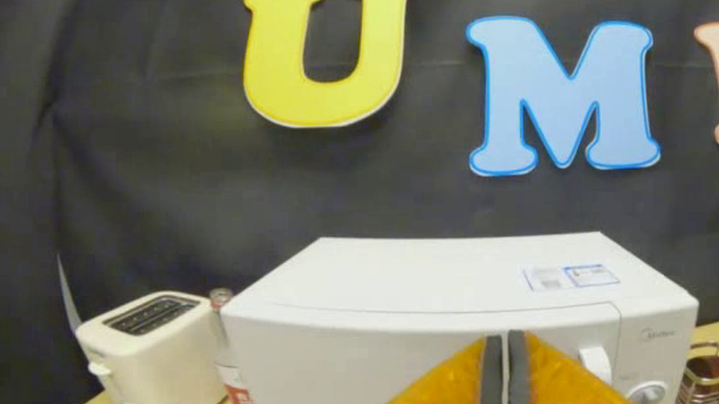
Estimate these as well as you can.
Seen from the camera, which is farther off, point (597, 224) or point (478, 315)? Point (597, 224).
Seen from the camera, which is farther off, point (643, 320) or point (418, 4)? Point (418, 4).
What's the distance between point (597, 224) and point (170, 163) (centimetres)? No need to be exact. 82 cm.
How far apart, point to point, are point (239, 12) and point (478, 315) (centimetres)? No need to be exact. 76 cm.
